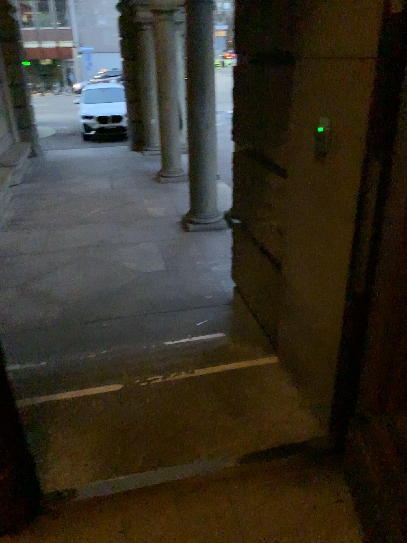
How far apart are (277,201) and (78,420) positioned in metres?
1.40

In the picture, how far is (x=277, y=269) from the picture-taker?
2.36 m

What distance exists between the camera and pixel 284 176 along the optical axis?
2104mm

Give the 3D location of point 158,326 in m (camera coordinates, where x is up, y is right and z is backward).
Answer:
(-0.57, -0.41, -4.18)

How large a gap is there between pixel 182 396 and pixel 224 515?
63 centimetres

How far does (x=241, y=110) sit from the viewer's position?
8.55ft

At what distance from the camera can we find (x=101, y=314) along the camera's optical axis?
14.6 feet

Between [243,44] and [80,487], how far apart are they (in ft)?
7.66

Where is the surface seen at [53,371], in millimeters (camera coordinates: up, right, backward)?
(-751, -1064, -3193)

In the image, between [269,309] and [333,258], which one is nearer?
[333,258]

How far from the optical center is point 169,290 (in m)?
4.93

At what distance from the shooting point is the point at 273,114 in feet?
7.17

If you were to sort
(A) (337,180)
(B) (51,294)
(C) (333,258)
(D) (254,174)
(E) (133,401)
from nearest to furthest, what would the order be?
(A) (337,180), (C) (333,258), (E) (133,401), (D) (254,174), (B) (51,294)

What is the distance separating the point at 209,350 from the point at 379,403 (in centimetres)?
173

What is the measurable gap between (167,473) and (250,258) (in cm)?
141

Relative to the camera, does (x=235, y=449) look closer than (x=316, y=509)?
No

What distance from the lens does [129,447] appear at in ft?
6.18

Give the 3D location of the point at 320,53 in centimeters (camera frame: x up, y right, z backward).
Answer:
(76, 42, -161)

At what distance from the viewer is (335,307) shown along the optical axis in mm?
1723

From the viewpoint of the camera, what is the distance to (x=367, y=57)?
133 centimetres

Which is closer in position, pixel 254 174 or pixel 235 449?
pixel 235 449

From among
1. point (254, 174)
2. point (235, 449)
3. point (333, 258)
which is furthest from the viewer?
point (254, 174)

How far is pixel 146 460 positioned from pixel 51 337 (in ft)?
8.19
